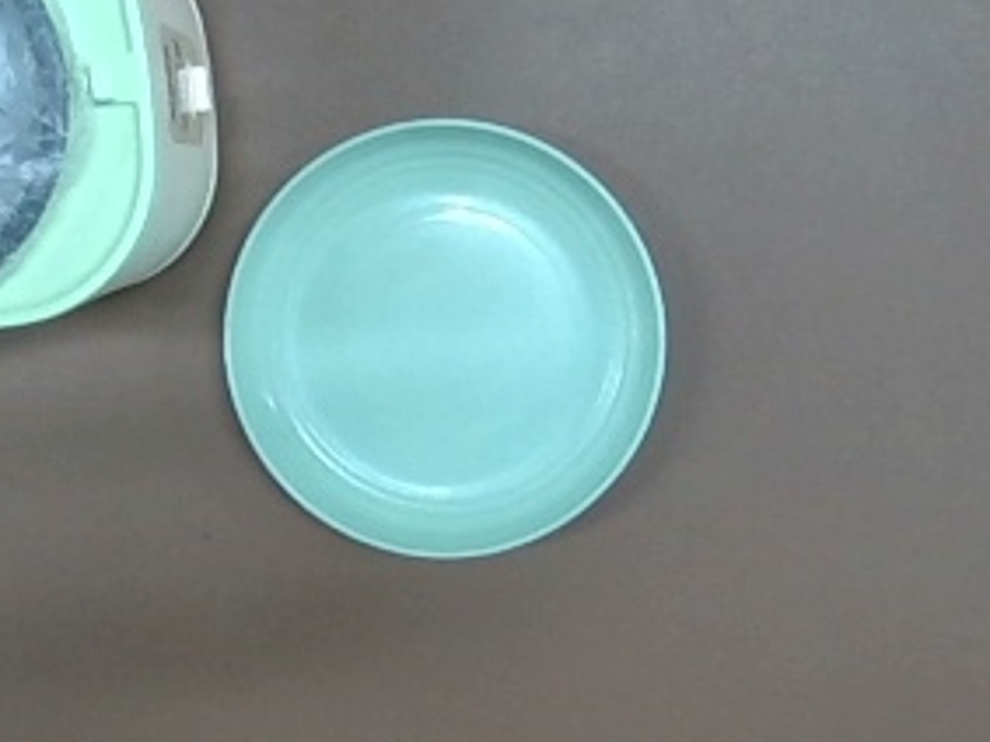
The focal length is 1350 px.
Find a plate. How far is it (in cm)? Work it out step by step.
Position in the image: (442, 299)
Edge pixels: (225, 339), (662, 339)
Size in pixels = 662 − 225 = 437 px
True size ≈ 19.8 cm
Depth = focal length × true size / size in pixels = 1350 × 19.8 / 437 = 61.2 cm
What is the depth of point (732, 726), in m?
0.660
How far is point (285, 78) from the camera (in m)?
0.609
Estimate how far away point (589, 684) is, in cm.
65.8
